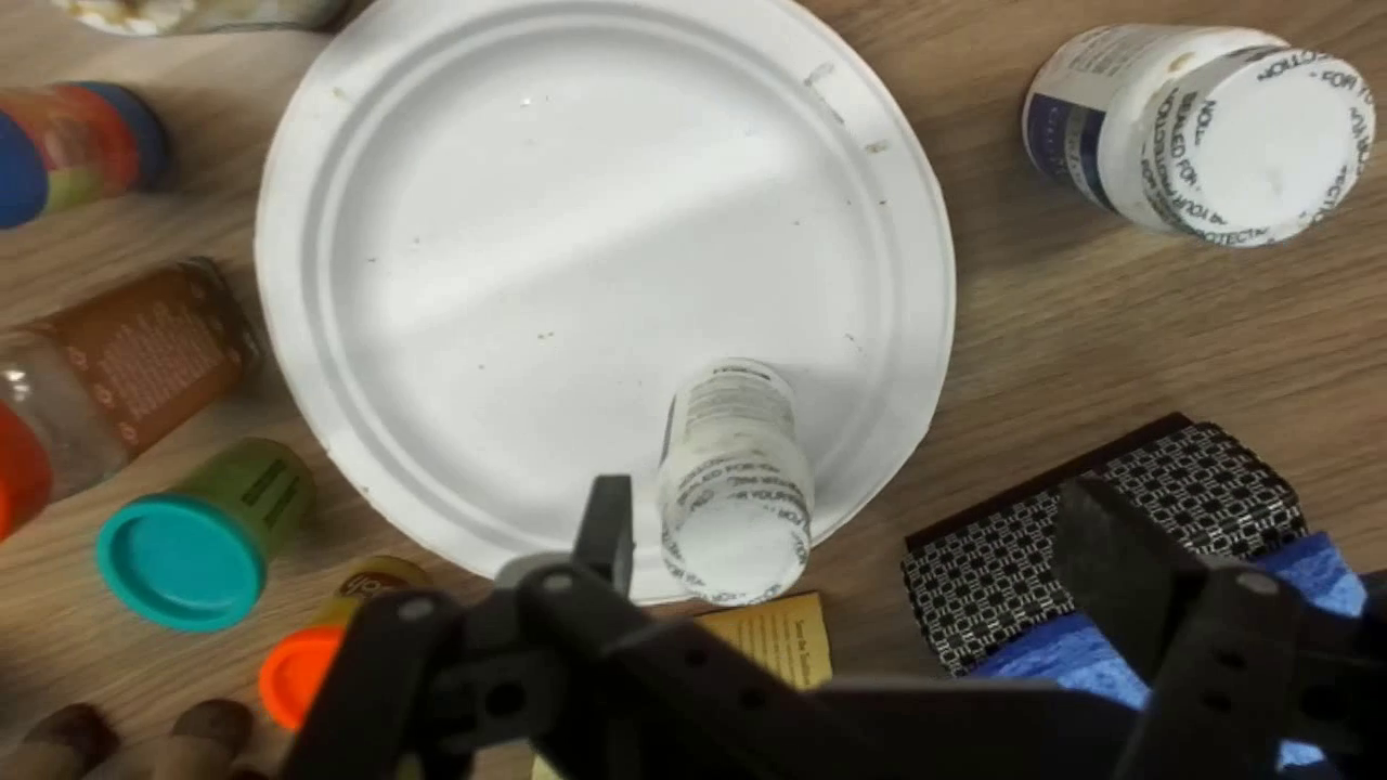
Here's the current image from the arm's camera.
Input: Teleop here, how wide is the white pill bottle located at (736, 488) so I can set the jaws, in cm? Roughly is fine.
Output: ~4 cm.
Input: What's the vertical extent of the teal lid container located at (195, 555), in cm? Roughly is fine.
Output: ~5 cm.
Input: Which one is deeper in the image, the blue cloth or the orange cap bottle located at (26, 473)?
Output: The blue cloth.
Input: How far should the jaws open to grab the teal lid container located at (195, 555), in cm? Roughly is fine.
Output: ~5 cm.
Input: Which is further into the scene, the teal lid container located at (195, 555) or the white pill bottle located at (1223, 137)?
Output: The teal lid container.
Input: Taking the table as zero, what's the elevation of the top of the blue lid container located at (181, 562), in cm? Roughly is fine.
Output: ~5 cm.
